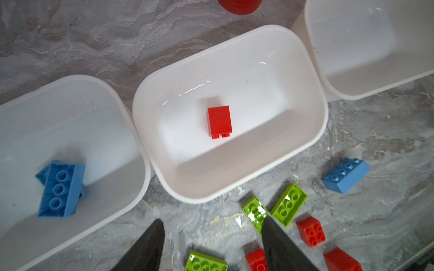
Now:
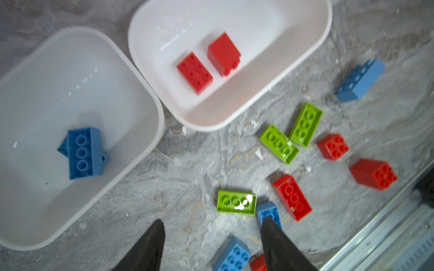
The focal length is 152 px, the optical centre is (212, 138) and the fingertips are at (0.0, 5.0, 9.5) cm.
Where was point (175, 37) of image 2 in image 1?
[180, 92]
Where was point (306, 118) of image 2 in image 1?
[290, 198]
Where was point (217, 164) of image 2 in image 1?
[195, 222]
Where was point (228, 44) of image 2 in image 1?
[226, 116]
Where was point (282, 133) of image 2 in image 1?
[265, 207]
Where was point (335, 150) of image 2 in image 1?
[312, 237]
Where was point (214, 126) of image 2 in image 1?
[197, 200]
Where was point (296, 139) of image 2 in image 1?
[278, 216]
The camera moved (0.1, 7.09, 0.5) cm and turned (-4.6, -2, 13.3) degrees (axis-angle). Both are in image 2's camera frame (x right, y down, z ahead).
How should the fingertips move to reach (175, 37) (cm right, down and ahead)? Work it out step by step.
Match in image 1: (180, 92)
Lens distortion: small
Corrected for the turn = (180, 92) rotated by (4.6, 2, -13.3) degrees = (173, 87)
Shift in y = 87 − 37 = 50 px
Pixels from centre = 87 − 138 = -51 px
Depth = (focal length × move down − pixels from centre × move ahead) ÷ shift = (152 × 7.09 − (-51) × 0.5) ÷ 50 = (1077.68 − (-25.5)) ÷ 50 = 1103.18 ÷ 50 = 22.1 cm
Right of the camera ≈ -5.5 cm
Down from the camera ≈ -13.8 cm
Offset = (right, down, depth) − fingertips = (-5.5, -13.8, 22.1) − (0.0, 5.0, 9.5) = (-5.5, -18.8, 12.6) cm
Is that point where the fingertips would close? no
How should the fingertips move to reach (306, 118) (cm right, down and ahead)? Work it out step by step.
Match in image 1: (290, 198)
Lens distortion: small, but non-square pixels can throw off triangulation
Estimated depth ≈ 25.3 cm
Right of the camera ≈ 15.6 cm
Down from the camera ≈ -3.1 cm
Offset = (right, down, depth) − fingertips = (15.6, -3.1, 25.3) − (0.0, 5.0, 9.5) = (15.6, -8.1, 15.8) cm
Is that point where the fingertips would close? no
